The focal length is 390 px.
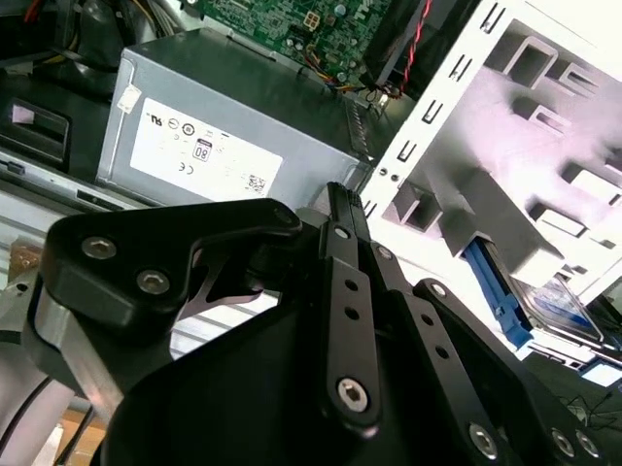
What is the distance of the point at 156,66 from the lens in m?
0.189

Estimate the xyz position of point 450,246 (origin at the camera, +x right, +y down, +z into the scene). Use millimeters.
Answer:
(143, 15, 393)

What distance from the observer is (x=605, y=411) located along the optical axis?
6.077ft

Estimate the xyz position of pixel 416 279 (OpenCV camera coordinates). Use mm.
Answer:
(125, 57, 454)

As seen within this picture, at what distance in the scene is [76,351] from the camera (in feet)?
0.240

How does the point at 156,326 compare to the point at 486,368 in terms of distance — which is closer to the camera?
the point at 156,326

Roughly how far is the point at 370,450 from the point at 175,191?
194 millimetres

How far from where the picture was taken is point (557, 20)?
306mm

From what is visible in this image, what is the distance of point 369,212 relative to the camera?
0.694 ft

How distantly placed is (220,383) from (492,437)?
48mm

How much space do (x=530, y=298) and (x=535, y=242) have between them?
74 millimetres

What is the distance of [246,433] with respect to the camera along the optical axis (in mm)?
58

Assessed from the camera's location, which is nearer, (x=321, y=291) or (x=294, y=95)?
(x=321, y=291)

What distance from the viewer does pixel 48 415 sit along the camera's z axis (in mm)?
399

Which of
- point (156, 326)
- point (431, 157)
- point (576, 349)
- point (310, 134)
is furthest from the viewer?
point (431, 157)

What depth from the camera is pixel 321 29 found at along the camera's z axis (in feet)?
0.988

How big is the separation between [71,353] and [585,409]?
244.3 cm

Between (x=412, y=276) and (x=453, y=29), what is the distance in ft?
1.055

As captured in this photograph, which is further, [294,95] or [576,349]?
[576,349]

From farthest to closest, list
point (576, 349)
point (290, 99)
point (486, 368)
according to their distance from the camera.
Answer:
point (576, 349)
point (290, 99)
point (486, 368)

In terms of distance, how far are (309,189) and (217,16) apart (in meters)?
0.181

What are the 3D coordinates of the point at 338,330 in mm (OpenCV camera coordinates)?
(6, 20, 77)

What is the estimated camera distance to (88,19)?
0.309 meters
